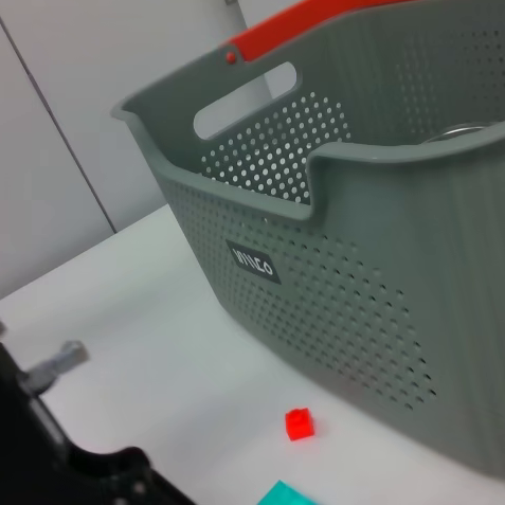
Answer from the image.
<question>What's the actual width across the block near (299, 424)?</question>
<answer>Roughly 0.018 m.</answer>
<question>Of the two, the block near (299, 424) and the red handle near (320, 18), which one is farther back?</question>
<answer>The red handle.</answer>
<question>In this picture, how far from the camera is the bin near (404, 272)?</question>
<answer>Roughly 0.267 m.</answer>
